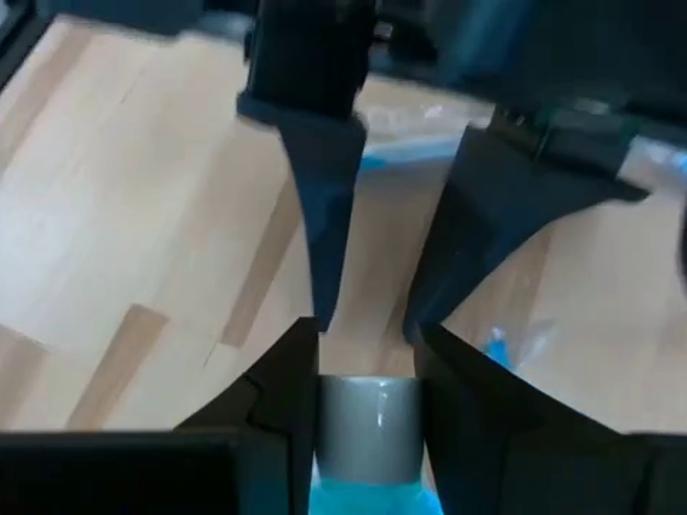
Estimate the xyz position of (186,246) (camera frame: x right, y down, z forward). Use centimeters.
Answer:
(-5.9, -0.4, 17.1)

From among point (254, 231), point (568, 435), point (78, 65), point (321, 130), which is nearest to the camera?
point (568, 435)

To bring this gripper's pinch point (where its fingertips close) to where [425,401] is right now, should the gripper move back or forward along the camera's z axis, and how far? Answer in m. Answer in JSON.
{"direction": "back", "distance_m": 0.018}

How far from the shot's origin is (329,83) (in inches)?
4.00

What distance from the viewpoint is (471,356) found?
8.4 cm

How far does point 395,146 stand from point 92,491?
0.167 m

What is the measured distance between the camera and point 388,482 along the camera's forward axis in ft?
0.279

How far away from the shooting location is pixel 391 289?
16.8 centimetres

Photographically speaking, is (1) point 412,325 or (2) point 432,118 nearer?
(1) point 412,325

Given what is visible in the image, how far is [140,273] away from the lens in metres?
0.167

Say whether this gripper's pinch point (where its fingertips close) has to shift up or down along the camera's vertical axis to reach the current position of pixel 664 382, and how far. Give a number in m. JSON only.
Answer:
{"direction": "down", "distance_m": 0.024}

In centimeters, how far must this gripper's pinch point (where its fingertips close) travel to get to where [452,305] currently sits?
4.6

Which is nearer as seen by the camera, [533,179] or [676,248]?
[533,179]

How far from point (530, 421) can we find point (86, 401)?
5.78 inches

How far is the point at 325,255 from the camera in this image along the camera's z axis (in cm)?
13.1

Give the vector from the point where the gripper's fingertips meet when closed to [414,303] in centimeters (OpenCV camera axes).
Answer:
(1.8, -0.4, 4.4)

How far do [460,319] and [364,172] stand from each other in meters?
0.067

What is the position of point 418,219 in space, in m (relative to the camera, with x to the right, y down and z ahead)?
(0.028, -0.014, 0.177)

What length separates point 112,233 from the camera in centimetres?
17.1

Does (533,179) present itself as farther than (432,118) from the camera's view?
No

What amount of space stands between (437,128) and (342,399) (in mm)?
133

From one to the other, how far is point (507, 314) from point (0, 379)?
17.9 cm

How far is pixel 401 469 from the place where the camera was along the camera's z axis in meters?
0.086

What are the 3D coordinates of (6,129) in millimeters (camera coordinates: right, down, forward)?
(-140, -53, 184)

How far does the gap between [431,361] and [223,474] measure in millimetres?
58

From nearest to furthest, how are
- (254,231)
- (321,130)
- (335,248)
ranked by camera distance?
(321,130)
(335,248)
(254,231)

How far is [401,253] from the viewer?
0.172 metres
